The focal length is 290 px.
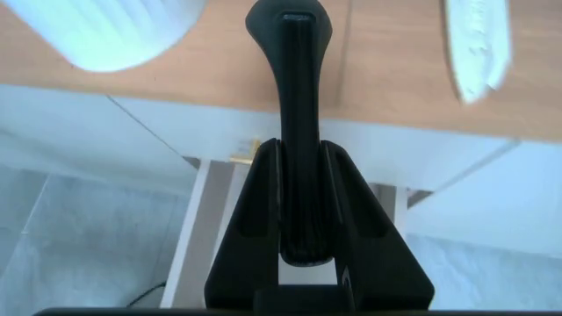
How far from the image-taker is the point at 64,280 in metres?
1.012

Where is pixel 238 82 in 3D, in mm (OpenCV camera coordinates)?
(-34, -63, 244)

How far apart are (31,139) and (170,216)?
540 mm

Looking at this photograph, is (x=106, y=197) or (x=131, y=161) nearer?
(x=131, y=161)

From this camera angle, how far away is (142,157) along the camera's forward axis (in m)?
0.518

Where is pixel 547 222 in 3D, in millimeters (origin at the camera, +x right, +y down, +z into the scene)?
(425, 104, 451)

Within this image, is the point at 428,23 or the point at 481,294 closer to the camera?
the point at 428,23

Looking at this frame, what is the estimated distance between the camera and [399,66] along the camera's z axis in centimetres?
22.9

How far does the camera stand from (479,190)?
0.371 m

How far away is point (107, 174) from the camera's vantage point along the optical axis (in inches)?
32.02

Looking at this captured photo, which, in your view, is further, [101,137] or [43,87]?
[101,137]

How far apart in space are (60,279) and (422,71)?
129.2cm

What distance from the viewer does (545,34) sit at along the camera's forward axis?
0.737 feet

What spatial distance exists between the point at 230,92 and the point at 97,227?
3.505ft

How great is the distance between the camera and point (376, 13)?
0.828 feet

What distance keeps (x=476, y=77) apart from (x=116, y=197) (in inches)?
45.77

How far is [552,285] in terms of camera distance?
0.811 meters

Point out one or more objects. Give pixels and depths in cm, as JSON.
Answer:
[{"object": "white knife", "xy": [474, 45], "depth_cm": 21.8}, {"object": "holder", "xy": [105, 31], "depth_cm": 21.9}]
